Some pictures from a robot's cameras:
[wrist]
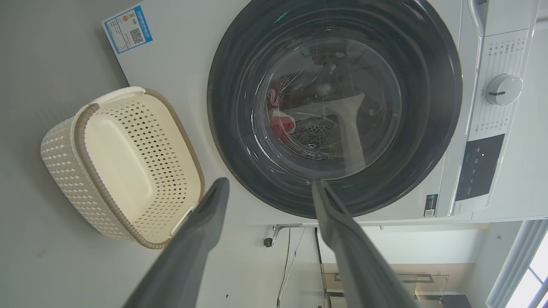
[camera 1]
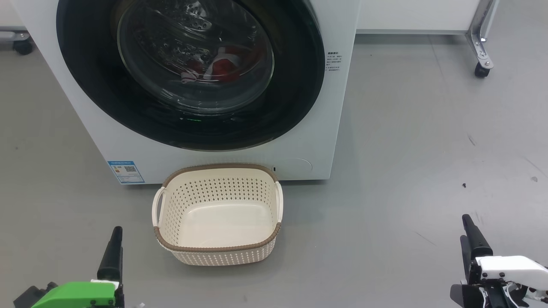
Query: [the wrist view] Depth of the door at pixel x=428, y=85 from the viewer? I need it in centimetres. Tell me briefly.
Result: Approximately 33.5cm.
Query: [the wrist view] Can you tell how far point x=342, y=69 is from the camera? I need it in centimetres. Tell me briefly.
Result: Depth: 39.8cm.
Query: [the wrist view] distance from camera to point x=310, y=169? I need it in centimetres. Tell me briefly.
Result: Roughly 47.4cm from the viewpoint.
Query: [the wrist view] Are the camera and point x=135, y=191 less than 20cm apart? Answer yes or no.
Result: No
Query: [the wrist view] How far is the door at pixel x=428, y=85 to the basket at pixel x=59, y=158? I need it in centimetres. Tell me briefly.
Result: Around 53.9cm.
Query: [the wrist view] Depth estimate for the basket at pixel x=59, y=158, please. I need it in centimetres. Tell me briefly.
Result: Depth: 24.4cm.
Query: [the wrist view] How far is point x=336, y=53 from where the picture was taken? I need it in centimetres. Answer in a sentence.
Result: Its depth is about 38.2cm.
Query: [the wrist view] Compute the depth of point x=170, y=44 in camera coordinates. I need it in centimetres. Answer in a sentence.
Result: I'd say 37.7cm.
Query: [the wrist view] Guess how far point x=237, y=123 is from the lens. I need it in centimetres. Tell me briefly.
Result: Roughly 41.4cm from the viewpoint.
